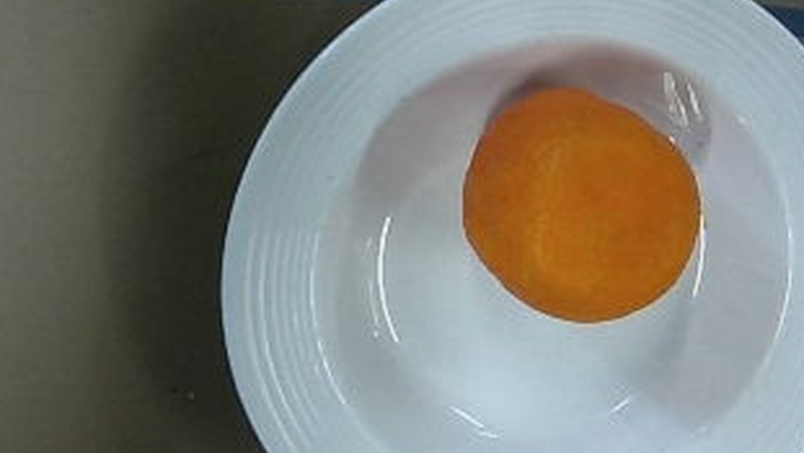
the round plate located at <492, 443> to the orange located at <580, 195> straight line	4.7 inches
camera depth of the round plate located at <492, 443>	16.7 inches
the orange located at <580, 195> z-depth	13.8 inches
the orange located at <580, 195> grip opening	2.9 inches
